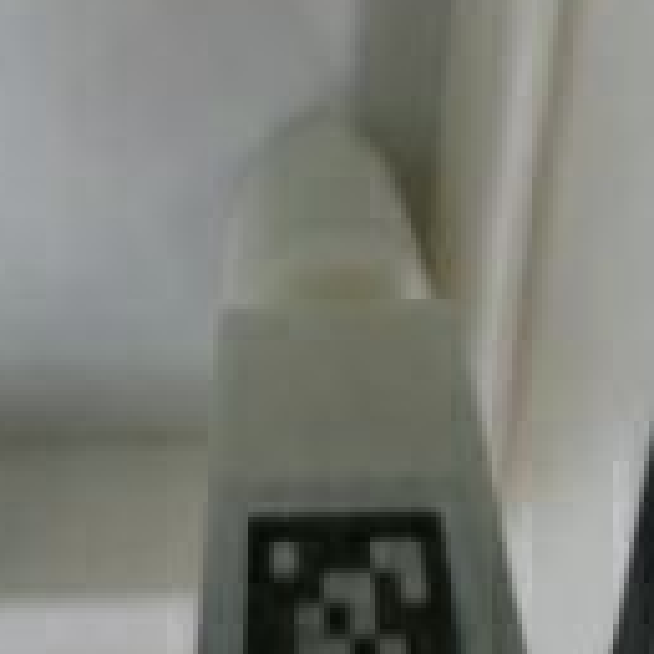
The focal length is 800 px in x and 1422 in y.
(1) Depth estimate for point (438, 448), please. I need it in centimetres.
Solution: 8.3 cm
(2) So how far away from us is the leg near (352, 484) in this picture in centimetres?
Solution: 8.0 cm
(3) What's the distance from my viewpoint to point (489, 555) in centimetres?
Solution: 7.6 cm
(4) Give me the depth of point (413, 103). I need it in centimetres.
Solution: 12.9 cm
(5) What is the distance between the camera and point (474, 164) in centimetres?
Solution: 11.5 cm
